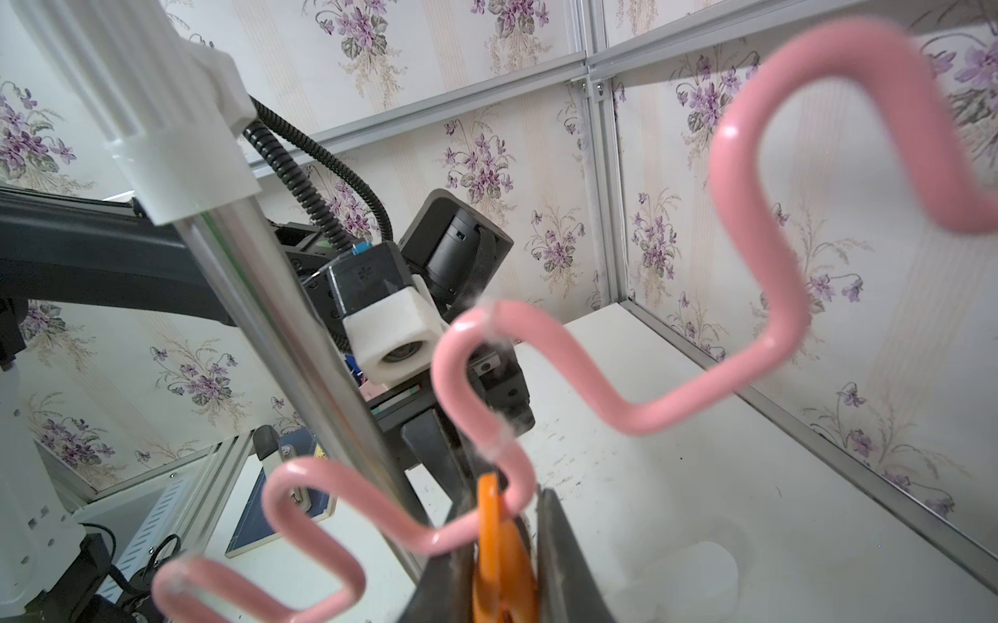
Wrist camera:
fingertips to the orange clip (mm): 25
